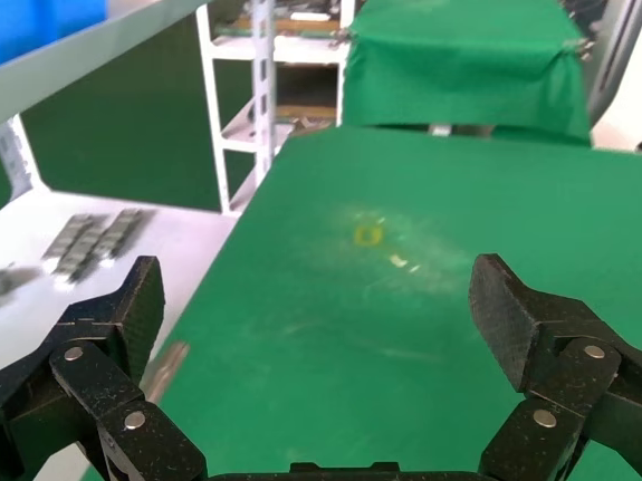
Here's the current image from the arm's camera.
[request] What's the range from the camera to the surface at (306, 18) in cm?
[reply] About 145.8 centimetres.
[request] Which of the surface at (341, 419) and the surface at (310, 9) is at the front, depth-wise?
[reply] The surface at (341, 419).
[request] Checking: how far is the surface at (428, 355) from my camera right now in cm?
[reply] About 43.1 centimetres.
